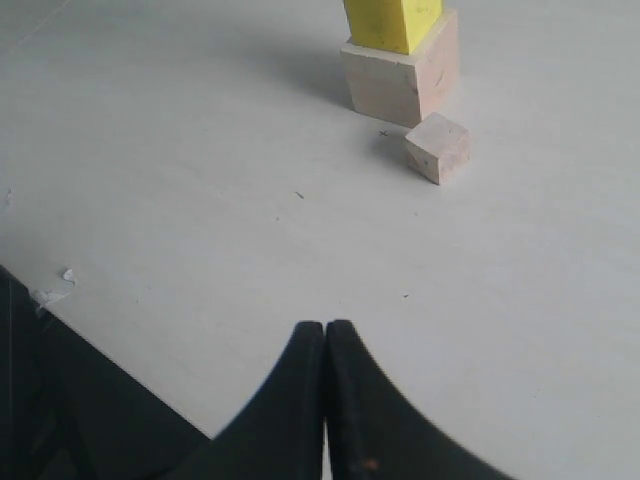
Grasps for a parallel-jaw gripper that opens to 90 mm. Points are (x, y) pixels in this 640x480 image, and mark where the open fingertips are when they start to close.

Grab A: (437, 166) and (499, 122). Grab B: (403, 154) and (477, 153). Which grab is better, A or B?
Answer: B

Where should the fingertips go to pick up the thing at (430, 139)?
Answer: [[405, 187], [468, 126]]

